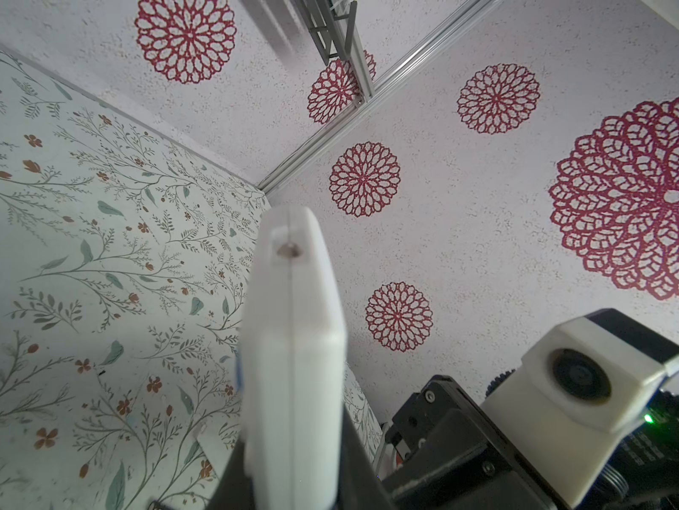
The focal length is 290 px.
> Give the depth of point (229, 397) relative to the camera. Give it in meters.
The camera is 0.351m from point (229, 397).
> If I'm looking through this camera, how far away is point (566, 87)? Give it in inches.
Around 27.6in.
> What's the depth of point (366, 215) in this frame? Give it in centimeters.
Roughly 84.2cm from the viewpoint.
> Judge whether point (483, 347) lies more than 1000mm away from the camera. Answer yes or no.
no
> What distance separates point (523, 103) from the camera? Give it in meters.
0.729m.
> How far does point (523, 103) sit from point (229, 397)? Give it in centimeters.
Roughly 84.2cm.
